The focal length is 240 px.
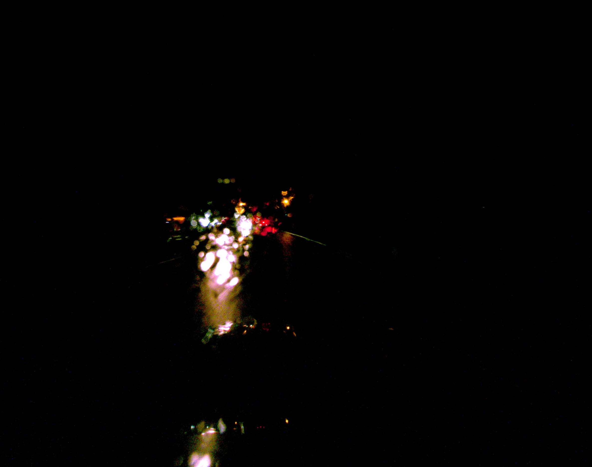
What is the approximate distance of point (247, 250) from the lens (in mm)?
16650

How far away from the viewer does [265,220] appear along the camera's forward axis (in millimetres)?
71141

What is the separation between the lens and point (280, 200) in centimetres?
7101

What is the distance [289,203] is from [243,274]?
6419 cm

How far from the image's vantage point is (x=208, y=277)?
7.39m

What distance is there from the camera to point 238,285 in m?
6.47

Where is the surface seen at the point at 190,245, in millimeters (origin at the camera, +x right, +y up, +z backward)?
(-11591, -1336, -26859)

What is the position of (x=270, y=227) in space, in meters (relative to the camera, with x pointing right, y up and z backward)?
(-7.45, 1.65, -71.43)

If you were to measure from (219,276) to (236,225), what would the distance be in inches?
371

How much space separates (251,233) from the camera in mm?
16823

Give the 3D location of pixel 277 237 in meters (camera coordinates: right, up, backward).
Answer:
(-5.32, -1.22, -71.54)

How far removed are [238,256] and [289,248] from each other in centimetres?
354

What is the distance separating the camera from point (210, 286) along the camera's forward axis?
644 centimetres

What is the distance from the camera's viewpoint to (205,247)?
1741 cm

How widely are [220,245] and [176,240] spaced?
12.8 meters

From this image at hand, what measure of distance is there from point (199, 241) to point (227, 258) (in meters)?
12.0

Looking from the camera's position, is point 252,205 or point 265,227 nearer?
point 252,205

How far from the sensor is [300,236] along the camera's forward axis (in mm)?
30082

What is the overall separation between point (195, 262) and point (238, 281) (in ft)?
15.4
